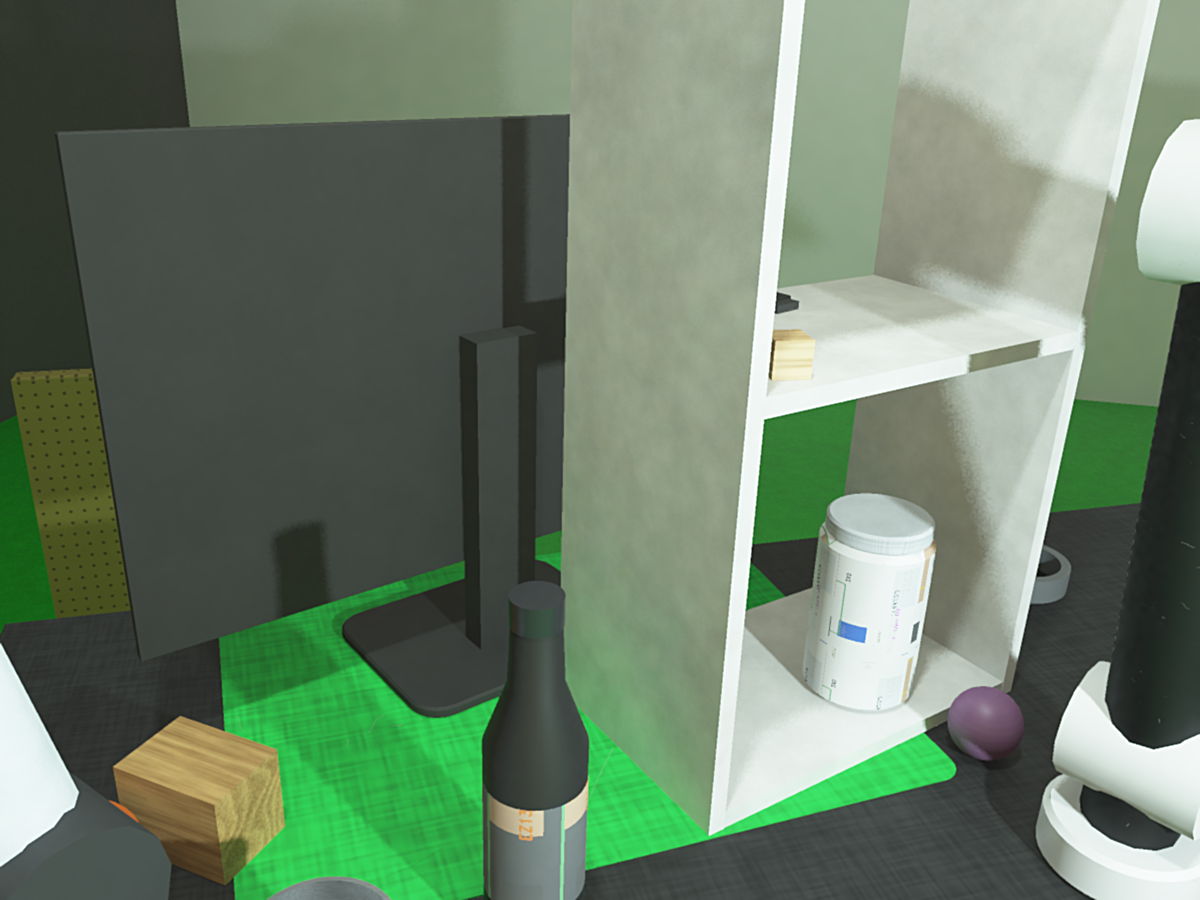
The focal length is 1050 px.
* **distance camera to point (507, 766):** 562 mm
* **distance the jar at pixel (868, 601) to the monitor at pixel (330, 376):** 427 mm
* **point (323, 820) depth (from camera):** 715 mm
